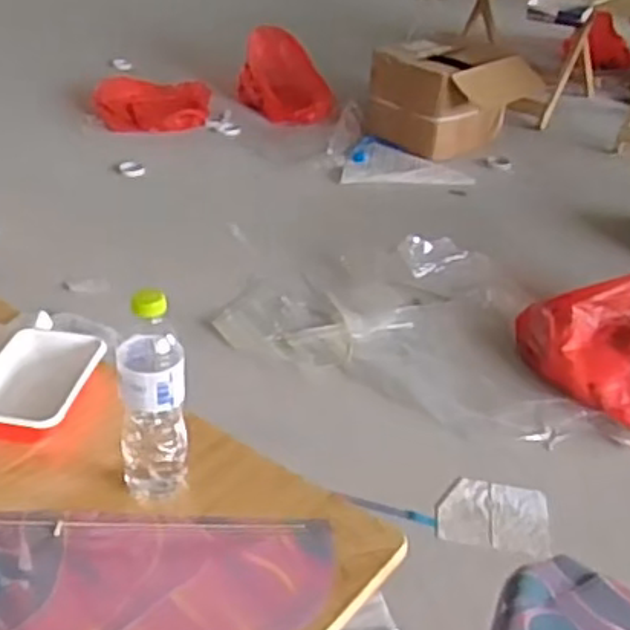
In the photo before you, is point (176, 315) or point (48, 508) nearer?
point (48, 508)

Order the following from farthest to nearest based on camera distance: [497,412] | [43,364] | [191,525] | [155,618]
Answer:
[497,412], [43,364], [191,525], [155,618]

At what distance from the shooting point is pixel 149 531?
86.4cm

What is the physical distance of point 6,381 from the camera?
994 mm

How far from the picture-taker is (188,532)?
87.2 centimetres

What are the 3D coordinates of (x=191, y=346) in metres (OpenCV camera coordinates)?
(-0.310, 0.079, 2.141)

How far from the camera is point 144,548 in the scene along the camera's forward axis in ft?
2.775

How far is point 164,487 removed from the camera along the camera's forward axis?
35.74 inches

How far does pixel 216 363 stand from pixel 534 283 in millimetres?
832

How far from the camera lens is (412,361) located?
6.619 ft

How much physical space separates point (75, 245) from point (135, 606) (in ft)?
6.243

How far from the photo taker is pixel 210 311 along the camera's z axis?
2.208m

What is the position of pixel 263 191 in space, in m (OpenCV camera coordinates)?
(-0.175, -0.420, 2.901)

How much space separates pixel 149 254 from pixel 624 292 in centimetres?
130.9

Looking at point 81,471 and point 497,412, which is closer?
point 81,471

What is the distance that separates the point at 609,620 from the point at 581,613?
1.15 inches

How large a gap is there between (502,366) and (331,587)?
145.4 centimetres

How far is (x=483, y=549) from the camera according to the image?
1.581 metres

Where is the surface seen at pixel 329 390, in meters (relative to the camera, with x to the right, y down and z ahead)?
(0.035, 0.182, 2.052)

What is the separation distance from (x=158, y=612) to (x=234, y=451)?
240 mm

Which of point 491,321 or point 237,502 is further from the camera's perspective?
point 491,321

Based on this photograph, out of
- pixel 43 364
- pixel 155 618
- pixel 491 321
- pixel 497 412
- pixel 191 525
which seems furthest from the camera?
pixel 491 321

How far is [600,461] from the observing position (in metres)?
1.792
